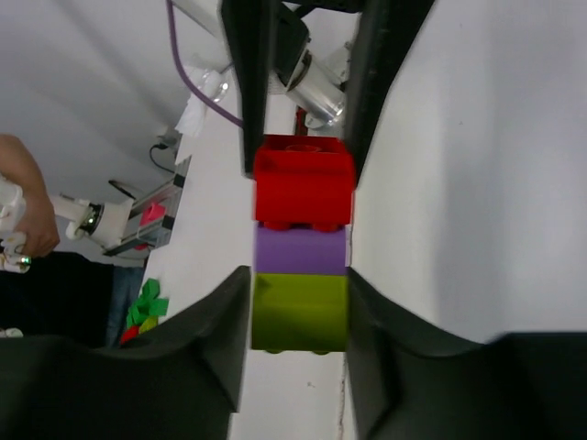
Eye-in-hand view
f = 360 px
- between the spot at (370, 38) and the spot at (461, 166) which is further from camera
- The spot at (461, 166)
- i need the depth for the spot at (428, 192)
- 367 mm
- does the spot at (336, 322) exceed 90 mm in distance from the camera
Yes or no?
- Yes
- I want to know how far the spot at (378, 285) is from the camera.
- 371 mm
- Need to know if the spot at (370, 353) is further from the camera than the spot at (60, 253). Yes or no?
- No
